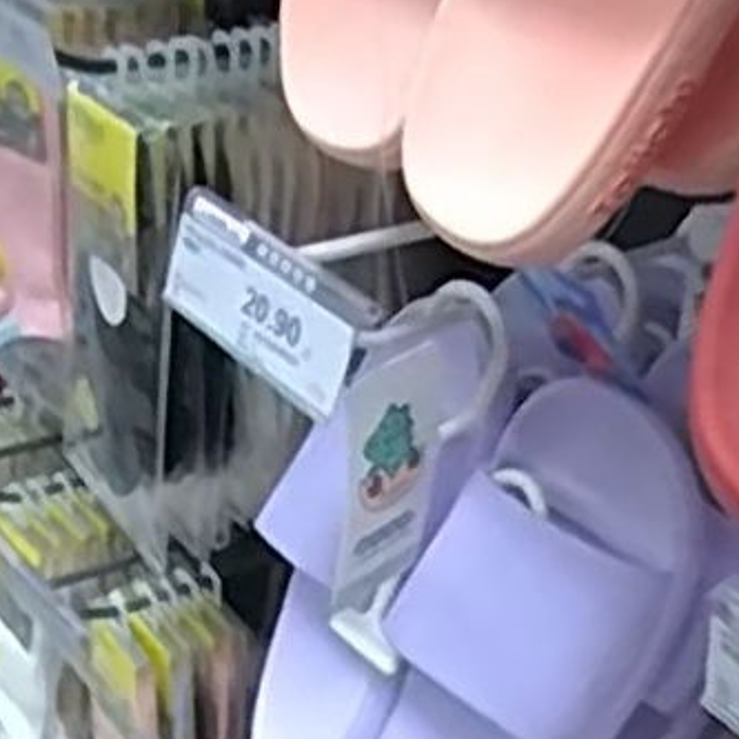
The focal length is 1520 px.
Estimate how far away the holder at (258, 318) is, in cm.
50.5
